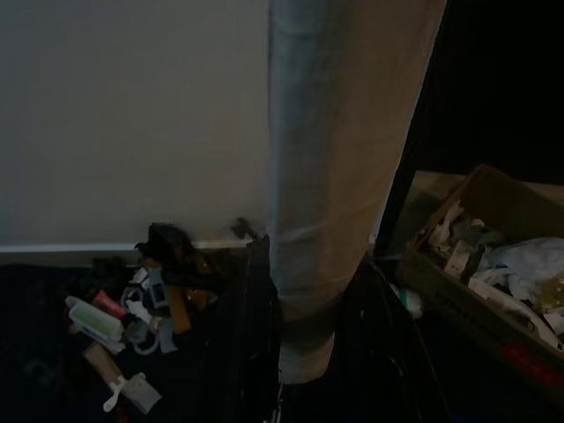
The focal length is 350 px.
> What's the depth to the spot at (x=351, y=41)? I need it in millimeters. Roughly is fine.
around 61 mm
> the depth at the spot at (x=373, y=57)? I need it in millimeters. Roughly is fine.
around 63 mm
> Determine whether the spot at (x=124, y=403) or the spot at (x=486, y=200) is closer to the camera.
the spot at (x=124, y=403)
